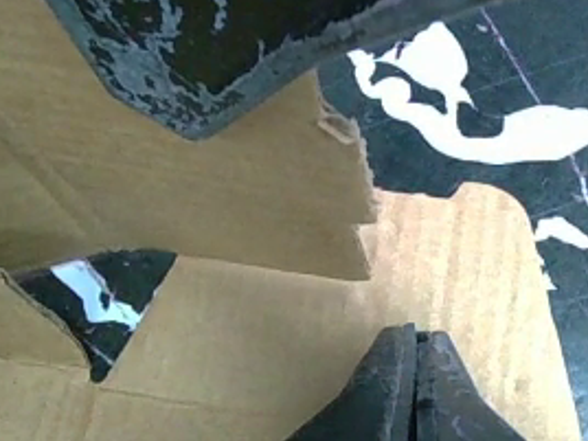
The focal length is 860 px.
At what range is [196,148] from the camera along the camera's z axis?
0.397 feet

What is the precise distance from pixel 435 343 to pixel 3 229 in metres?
0.08

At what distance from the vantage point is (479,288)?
0.505 ft

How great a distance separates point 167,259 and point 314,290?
0.03 m

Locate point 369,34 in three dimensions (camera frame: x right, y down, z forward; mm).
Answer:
(6, -14, 67)

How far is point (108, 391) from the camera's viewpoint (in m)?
0.16

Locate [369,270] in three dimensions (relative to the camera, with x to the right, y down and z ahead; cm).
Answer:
(1.4, 0.9, 15.5)

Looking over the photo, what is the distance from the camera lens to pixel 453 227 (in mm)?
159

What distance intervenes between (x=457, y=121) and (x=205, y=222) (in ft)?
0.18

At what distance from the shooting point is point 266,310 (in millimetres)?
159

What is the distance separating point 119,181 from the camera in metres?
0.14

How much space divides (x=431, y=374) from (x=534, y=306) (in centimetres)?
4.2

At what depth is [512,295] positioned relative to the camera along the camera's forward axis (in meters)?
0.15

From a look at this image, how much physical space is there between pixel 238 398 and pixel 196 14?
0.09 m

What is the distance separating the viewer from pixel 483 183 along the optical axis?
16.1 centimetres

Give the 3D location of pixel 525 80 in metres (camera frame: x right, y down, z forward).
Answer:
(0.046, -0.028, 0.167)

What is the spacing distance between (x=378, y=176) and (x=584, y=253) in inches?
1.65

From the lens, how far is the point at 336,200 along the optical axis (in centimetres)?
12.7
